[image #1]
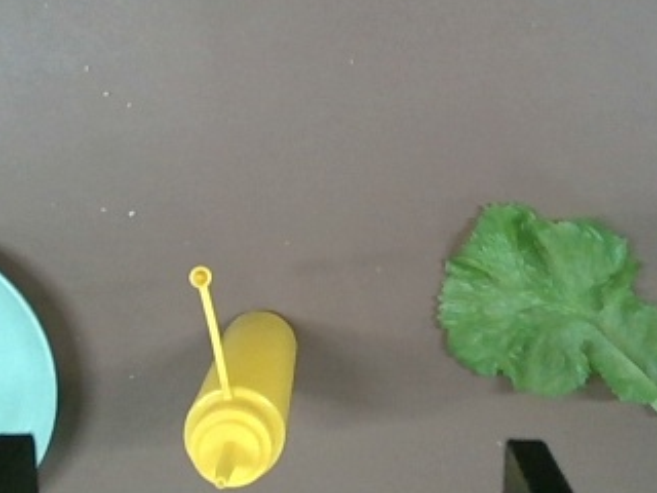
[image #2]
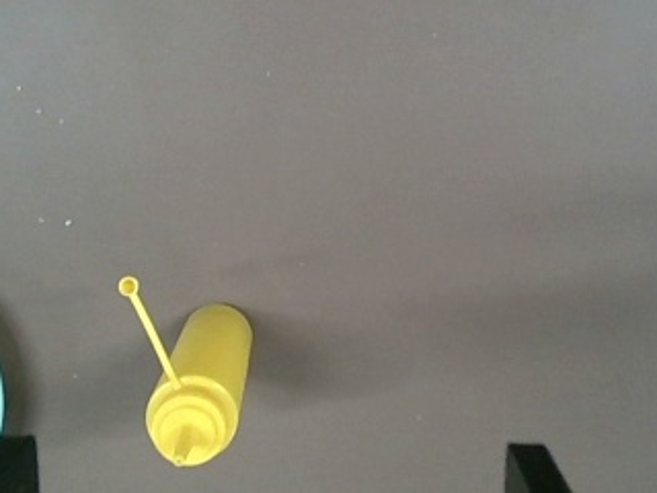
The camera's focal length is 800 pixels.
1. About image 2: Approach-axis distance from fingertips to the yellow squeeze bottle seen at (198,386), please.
24.3 centimeters
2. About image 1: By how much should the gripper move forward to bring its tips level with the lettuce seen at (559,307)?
31.8 centimeters
